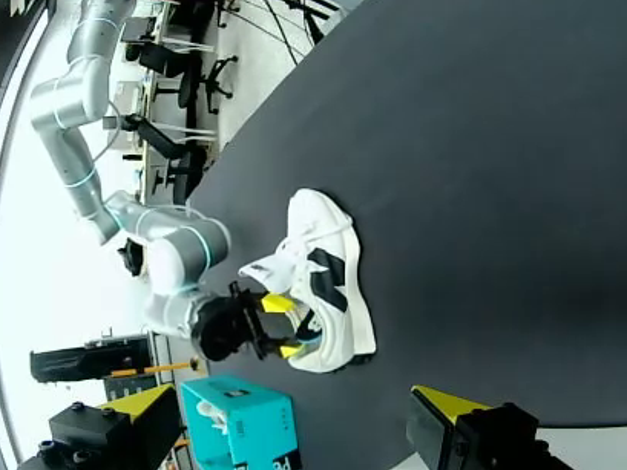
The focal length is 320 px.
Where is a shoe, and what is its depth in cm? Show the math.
Location: (313, 268)
Edges: (288, 231), (354, 355)
Size in pixels = sqrt((354 - 288)**2 + (355 - 231)**2) = 140 px
Real size ~ 21.4 cm
Depth = focal length * real size / size in pixels = 320 * 21.4 / 140 = 48.9 cm
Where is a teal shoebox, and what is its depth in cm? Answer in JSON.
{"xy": [252, 461], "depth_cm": 58.7}
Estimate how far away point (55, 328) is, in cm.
260.6
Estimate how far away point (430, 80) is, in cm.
34.8
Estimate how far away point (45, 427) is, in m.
2.33
